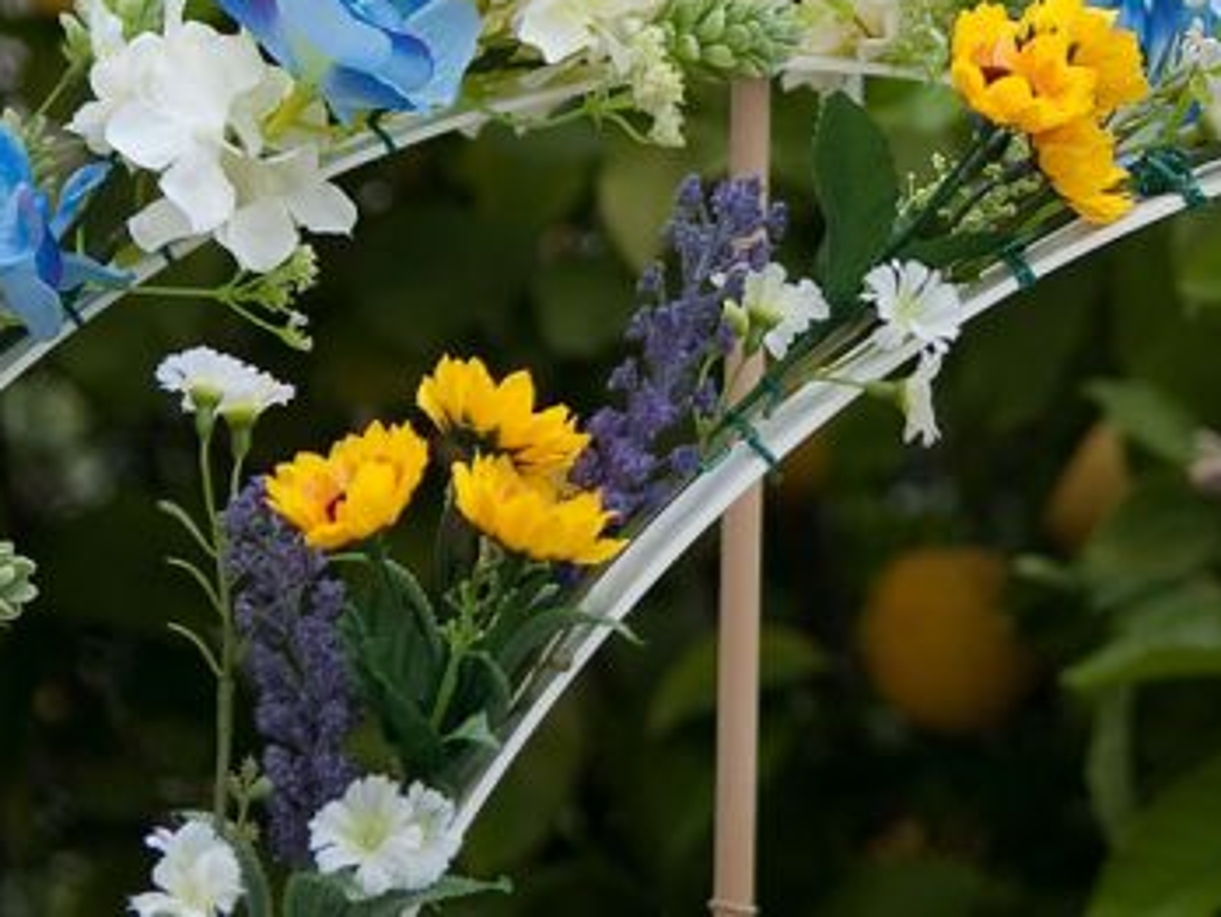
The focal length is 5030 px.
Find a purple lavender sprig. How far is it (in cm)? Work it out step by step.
Location: (292, 666)
Edges: (260, 477), (309, 859)
Apparent span = sqrt((309 - 260)**2 + (859 - 477)**2) = 385 px
Real span ~ 7.4 cm
Distance from the camera = focal length * real span / apparent span = 5030 * 7.4 / 385 = 96.7 cm
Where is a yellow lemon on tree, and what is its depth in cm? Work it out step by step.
Location: (946, 638)
Edges: (914, 551), (974, 733)
Apparent span = sqrt((974 - 914)**2 + (733 - 551)**2) = 192 px
Real span ~ 5.8 cm
Distance from the camera = focal length * real span / apparent span = 5030 * 5.8 / 192 = 151.9 cm
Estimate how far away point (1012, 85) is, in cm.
98.3
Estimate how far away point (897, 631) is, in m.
1.529
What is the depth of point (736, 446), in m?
1.006
